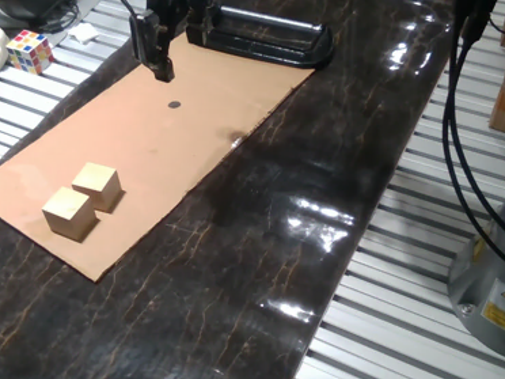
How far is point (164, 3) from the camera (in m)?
0.745
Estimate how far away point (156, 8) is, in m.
0.740
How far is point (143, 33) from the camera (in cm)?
73.4
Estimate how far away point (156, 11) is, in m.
0.741
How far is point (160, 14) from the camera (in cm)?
74.5
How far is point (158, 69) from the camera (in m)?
0.790
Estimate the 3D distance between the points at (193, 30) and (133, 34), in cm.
12.8
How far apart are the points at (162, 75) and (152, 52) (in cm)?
5.0
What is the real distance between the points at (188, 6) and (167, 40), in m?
0.055
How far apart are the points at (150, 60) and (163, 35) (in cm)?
3.7
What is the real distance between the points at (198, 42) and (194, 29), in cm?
2.1
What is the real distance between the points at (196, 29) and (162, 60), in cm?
9.7
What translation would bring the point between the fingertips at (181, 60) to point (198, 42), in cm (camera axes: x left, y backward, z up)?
-2.2, -2.2, 2.9
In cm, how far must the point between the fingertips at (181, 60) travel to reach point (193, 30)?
4.7
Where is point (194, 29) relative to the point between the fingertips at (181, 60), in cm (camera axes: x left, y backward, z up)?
-1.8, -0.7, 4.4
